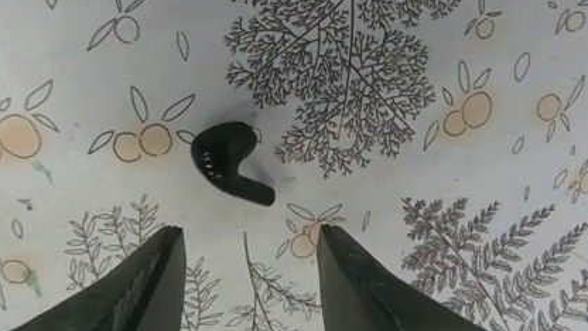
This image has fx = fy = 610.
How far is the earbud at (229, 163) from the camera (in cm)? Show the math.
Actual size ≈ 2.3 cm
Edge pixels: (216, 125), (241, 198)
Size in pixels = √((241 - 216)² + (198 - 125)²) = 77 px
Distance from the camera = focal length · actual size / size in pixels = 610 · 2.3 / 77 = 18.2 cm
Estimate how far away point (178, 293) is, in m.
0.134
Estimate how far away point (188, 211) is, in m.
0.182
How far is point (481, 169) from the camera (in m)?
0.193
